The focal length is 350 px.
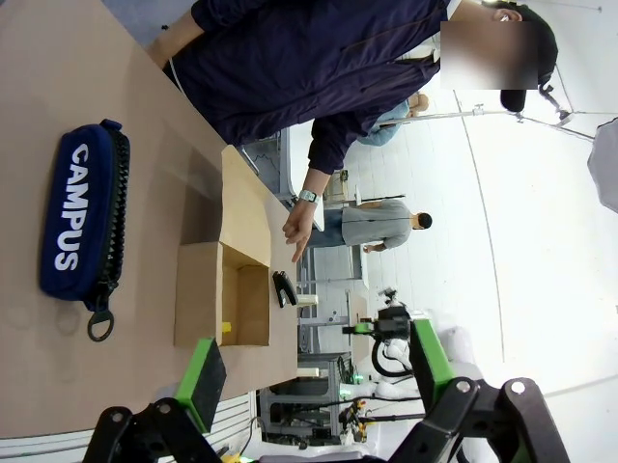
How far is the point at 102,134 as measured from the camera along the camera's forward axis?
1.117 ft

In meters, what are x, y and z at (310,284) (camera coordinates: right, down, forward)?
(0.008, 0.566, 4.198)

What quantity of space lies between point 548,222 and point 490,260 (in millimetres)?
951

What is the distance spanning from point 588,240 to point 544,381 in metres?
1.809

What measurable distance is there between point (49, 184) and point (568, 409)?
4.737 m

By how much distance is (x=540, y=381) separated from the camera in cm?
321.0

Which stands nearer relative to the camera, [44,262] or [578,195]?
[44,262]

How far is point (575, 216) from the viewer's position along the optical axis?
11.516ft

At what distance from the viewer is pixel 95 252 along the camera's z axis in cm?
31.8

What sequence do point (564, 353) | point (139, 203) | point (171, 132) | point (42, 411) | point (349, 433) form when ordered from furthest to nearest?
point (564, 353), point (349, 433), point (171, 132), point (139, 203), point (42, 411)

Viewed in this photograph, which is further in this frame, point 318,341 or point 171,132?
point 318,341

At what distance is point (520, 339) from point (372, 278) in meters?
2.000

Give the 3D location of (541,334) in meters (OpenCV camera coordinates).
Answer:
(2.721, 1.142, 3.375)

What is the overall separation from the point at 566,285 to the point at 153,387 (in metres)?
4.436

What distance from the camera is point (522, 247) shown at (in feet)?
12.239

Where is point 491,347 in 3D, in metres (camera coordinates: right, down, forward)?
(2.131, 1.295, 3.575)

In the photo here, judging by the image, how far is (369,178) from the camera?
4.624 metres

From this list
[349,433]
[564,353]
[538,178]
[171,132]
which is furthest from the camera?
[538,178]

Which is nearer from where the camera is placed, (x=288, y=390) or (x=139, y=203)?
(x=139, y=203)

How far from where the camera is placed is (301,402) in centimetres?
248.3

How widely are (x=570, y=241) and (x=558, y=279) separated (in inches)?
19.83

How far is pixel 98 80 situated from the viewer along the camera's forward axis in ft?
1.344

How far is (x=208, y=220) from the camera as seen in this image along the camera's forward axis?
0.715 meters
